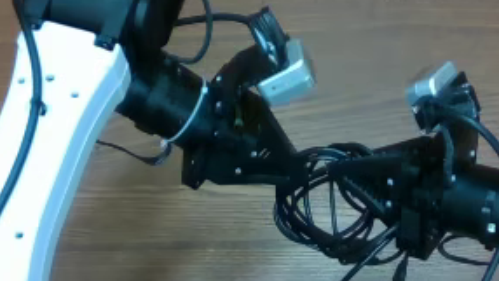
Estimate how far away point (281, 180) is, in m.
0.659
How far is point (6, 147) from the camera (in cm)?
46.7
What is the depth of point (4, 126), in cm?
47.3
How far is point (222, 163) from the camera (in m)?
0.625
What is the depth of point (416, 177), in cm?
60.2
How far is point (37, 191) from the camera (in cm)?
45.9
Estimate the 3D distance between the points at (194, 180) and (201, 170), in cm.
1.1
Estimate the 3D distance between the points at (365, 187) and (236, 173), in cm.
10.8
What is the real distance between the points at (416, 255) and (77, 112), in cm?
27.7
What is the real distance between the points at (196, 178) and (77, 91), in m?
0.143
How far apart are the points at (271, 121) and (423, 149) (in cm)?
12.1
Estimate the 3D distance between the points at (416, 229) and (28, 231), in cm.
29.5
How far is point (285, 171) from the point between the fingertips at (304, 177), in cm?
1.7
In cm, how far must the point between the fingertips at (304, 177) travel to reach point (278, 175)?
2.5
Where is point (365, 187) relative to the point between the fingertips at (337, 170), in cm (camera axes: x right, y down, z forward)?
2.2, 1.5, -1.1
